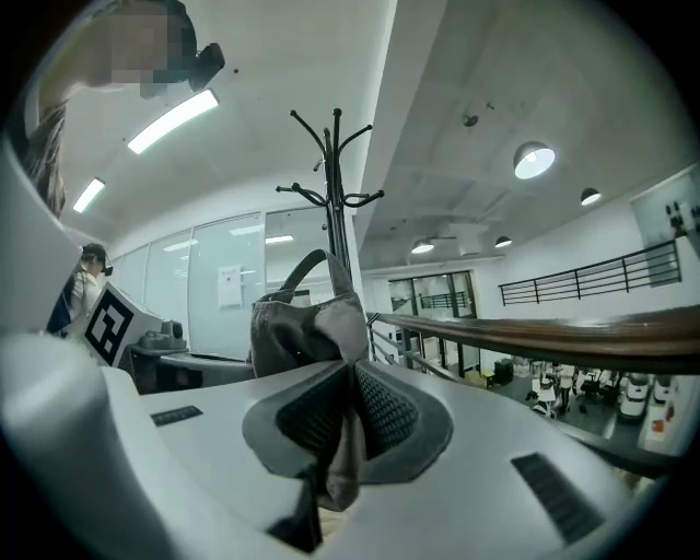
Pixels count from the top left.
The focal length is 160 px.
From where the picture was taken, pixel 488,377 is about 13.7 feet away.
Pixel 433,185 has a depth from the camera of 9.5 feet.
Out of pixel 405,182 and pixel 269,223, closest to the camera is pixel 269,223.
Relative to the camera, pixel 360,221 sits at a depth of 6.7 feet.
